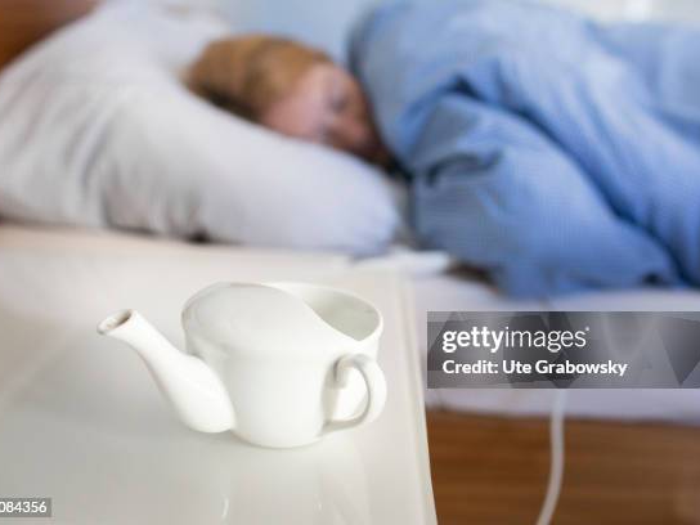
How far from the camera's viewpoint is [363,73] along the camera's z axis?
91 centimetres

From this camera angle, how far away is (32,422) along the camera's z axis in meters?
0.30

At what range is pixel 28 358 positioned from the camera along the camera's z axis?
0.35 m

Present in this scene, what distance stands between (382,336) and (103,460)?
124 millimetres

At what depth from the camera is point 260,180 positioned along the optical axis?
676mm

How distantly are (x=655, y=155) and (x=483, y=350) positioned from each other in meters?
0.44

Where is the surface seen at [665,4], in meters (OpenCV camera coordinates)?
(0.56, -0.46, 1.27)

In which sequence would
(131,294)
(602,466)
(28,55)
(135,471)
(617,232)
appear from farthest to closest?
1. (28,55)
2. (617,232)
3. (131,294)
4. (602,466)
5. (135,471)

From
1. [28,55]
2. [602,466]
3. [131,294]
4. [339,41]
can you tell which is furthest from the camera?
[339,41]

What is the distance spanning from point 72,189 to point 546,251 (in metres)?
0.44

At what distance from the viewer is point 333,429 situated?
0.28 meters

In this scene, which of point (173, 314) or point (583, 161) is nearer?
point (173, 314)

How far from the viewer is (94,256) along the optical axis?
48 cm

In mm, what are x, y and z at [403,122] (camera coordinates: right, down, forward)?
(58, -152, 783)

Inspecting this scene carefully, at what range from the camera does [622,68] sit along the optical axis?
2.61 feet

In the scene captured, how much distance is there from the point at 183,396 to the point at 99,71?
552 millimetres

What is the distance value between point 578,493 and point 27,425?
0.24 metres

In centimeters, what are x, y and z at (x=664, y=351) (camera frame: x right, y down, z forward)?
(13, 4, 30)

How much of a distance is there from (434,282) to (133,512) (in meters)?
0.38

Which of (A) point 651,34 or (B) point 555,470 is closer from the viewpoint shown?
(B) point 555,470

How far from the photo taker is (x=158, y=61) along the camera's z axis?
2.75ft

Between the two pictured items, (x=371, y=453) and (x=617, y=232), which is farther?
(x=617, y=232)

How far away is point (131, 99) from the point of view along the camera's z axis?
0.71 meters
